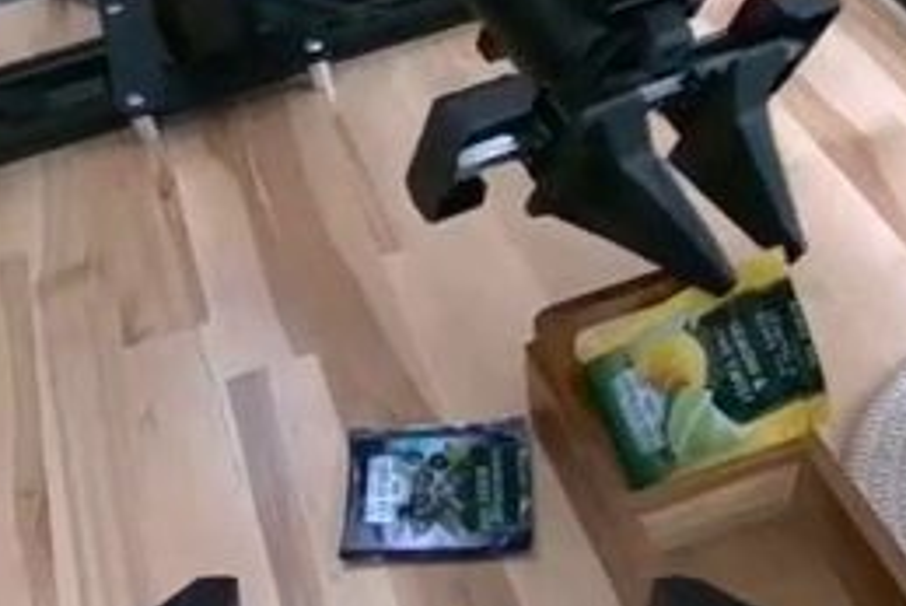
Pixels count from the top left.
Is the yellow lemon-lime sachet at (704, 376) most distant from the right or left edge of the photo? left
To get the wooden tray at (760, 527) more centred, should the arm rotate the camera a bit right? yes
